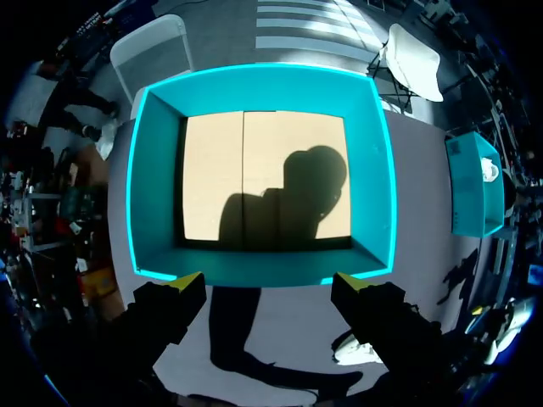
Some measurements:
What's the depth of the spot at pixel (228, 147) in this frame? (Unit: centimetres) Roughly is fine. 33 cm
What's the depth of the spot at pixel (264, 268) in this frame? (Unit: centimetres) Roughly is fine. 25 cm
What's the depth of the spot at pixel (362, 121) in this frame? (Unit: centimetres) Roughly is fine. 25 cm
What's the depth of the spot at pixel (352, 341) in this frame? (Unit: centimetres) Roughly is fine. 30 cm
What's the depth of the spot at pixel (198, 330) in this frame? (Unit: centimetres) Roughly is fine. 34 cm
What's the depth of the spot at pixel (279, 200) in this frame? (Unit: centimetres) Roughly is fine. 33 cm
